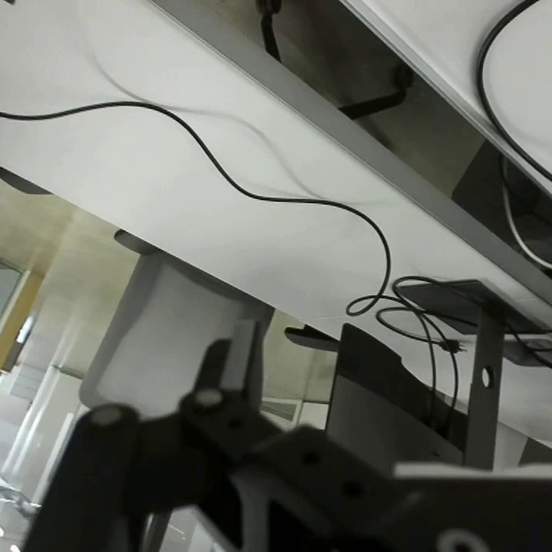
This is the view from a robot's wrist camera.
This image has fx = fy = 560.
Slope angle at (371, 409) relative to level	80°
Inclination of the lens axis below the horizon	19°
